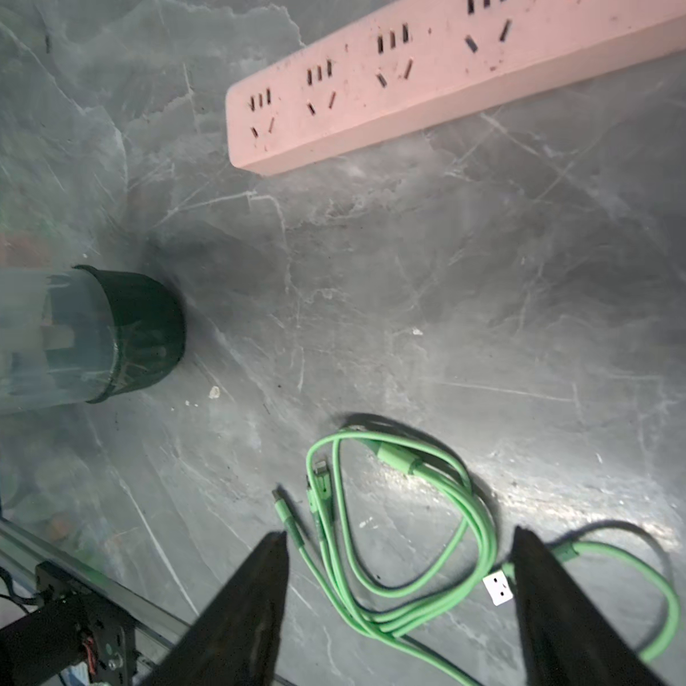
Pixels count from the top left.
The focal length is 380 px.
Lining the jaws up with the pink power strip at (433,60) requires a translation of 17 mm right and 111 mm up.
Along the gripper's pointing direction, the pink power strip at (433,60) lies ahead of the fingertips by 124 mm.
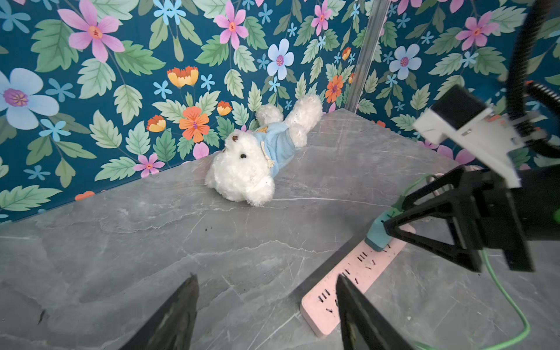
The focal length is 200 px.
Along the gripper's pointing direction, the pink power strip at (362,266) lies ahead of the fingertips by 132 mm.
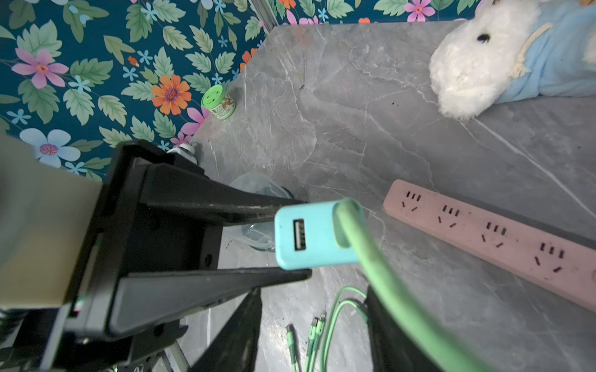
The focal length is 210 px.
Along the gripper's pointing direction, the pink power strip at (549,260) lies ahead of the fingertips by 79 mm.
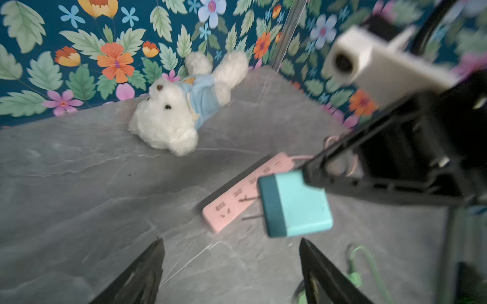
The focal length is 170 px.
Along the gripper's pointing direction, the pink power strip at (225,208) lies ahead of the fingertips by 164 mm.
